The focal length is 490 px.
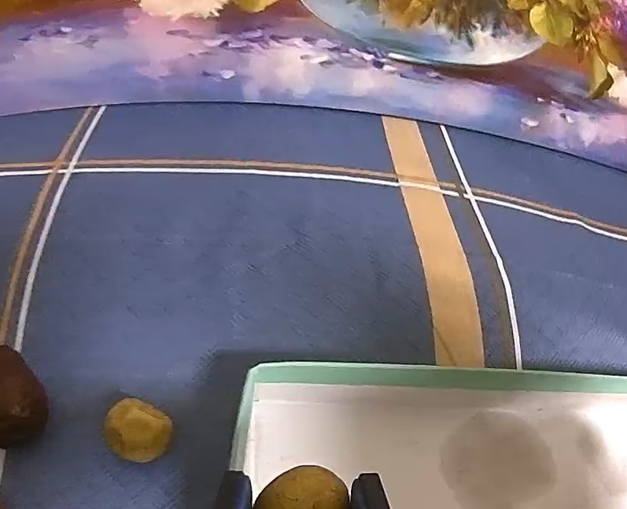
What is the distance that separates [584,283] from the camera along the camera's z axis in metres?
0.261

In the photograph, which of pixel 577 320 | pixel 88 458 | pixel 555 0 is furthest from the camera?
pixel 555 0

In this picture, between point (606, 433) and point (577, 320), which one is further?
point (577, 320)

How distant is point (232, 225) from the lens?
242 millimetres

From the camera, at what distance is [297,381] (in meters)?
0.176

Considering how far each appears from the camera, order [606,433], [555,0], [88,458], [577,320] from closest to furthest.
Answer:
[88,458], [606,433], [577,320], [555,0]

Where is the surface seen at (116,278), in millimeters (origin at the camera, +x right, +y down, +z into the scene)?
(-92, 8, 214)

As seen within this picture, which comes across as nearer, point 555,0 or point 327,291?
point 327,291

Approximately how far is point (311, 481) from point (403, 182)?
0.207m

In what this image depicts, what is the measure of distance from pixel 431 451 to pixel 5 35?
0.354 m

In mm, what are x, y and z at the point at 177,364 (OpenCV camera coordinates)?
(-57, 45, 192)

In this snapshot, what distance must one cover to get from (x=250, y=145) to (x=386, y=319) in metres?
0.137

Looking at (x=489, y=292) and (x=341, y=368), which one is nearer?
(x=341, y=368)

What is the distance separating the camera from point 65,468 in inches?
6.25

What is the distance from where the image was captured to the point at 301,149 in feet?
0.948

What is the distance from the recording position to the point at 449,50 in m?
0.298

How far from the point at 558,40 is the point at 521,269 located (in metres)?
0.179

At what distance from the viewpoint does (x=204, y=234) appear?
0.236m

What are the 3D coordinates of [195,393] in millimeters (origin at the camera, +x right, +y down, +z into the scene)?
(-48, 56, 186)

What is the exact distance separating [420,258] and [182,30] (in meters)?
0.202

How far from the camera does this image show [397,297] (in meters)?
0.225

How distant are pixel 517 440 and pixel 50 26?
36.0 centimetres

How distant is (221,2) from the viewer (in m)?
0.269
